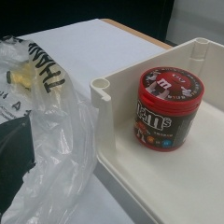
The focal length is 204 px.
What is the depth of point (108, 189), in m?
0.198
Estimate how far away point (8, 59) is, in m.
0.331
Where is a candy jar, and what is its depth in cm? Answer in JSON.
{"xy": [168, 108], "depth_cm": 18.9}
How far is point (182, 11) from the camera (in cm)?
158.1
